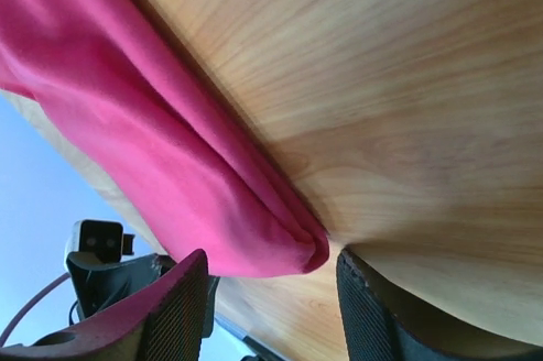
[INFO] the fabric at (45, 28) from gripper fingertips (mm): 109
